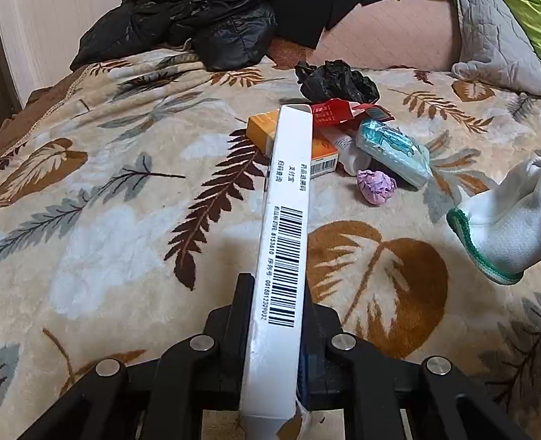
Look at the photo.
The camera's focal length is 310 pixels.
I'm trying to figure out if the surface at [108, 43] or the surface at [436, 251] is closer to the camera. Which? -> The surface at [436, 251] is nearer the lens.
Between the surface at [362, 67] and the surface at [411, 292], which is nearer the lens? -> That's the surface at [411, 292].
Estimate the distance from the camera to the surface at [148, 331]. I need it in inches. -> I'd estimate 6.4 inches.
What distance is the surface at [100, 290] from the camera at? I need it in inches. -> 7.1 inches.
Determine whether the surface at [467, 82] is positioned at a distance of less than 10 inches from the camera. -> no
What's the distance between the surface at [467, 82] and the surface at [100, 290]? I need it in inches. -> 27.8 inches
